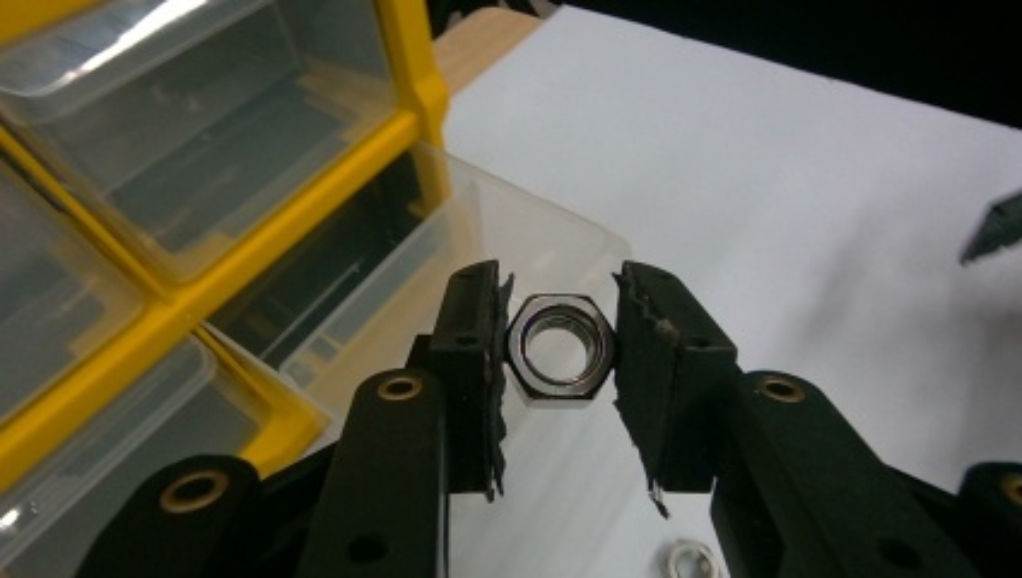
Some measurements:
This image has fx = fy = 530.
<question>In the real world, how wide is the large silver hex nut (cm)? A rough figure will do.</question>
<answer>approx. 2 cm</answer>
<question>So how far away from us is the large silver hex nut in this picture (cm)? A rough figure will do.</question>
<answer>approx. 9 cm</answer>
